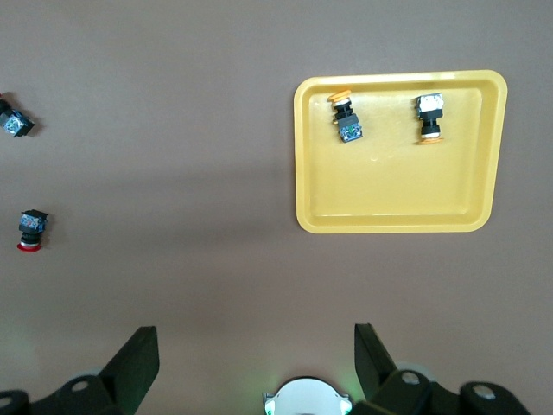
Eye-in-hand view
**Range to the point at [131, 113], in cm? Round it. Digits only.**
59

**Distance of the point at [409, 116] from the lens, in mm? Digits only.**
561

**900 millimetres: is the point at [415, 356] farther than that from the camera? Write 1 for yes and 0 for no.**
0

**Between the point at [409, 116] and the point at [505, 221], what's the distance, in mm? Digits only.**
261

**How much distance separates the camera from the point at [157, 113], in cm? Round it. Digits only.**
59

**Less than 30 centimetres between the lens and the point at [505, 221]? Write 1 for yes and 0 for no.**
0

